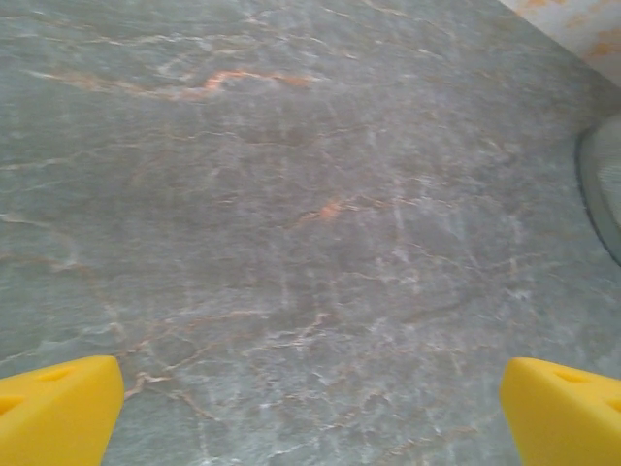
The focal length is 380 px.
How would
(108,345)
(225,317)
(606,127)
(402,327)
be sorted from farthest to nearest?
(606,127) > (402,327) > (225,317) > (108,345)

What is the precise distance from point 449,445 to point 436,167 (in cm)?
21.5

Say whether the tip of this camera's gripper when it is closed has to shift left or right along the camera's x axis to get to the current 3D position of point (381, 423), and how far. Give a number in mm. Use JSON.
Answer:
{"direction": "right", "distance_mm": 47}

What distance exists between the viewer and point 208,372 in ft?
0.658

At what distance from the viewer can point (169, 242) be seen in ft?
0.684

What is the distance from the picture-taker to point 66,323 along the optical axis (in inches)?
6.97

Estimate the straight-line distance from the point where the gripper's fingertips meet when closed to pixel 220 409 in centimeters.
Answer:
12.8

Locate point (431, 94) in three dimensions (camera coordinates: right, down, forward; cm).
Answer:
(11.7, -13.0, 35.4)

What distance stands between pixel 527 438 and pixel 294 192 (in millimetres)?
195

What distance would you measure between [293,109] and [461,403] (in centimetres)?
24.5

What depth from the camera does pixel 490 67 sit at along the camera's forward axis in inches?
16.42

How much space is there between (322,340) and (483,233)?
0.626ft

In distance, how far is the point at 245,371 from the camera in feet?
0.690

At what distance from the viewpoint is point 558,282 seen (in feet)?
1.224

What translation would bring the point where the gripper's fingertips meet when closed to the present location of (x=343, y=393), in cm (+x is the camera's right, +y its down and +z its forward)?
(2.2, 6.3, 14.0)

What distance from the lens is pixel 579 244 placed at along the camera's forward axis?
41.1 cm

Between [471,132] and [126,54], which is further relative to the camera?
[471,132]

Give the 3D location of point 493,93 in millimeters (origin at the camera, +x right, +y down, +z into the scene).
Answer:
(201, -150, 406)

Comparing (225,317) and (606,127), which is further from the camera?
(606,127)

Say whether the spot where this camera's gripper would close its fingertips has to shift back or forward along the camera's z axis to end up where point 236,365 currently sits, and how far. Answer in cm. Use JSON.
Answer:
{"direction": "forward", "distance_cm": 11.5}

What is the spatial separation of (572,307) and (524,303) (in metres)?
0.077

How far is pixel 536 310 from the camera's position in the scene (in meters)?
0.345

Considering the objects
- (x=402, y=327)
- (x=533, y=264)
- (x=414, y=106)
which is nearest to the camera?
(x=402, y=327)

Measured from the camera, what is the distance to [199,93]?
240mm

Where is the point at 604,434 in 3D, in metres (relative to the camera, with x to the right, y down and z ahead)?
(0.048, 0.033, 0.062)

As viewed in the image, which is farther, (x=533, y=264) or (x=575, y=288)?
(x=575, y=288)

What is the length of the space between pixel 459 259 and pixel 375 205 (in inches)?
3.55
